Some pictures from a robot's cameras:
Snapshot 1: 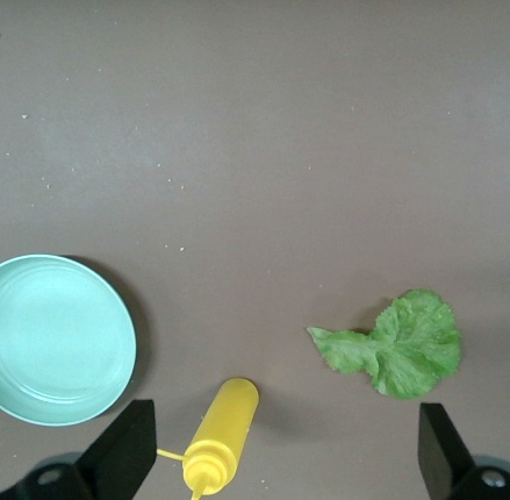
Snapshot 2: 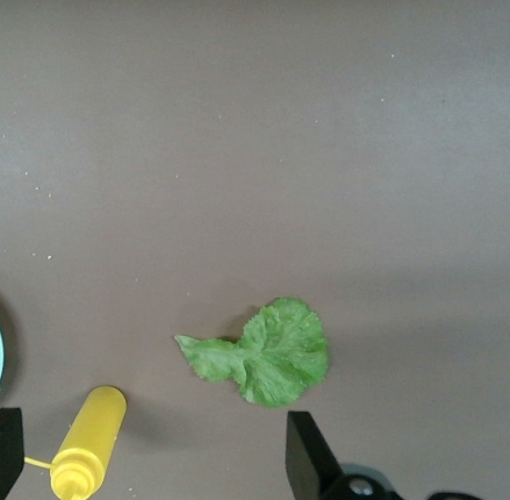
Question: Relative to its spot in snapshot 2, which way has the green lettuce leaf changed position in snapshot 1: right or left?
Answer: right

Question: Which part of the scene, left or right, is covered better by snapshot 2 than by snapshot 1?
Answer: right

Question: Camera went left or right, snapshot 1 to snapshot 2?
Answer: right

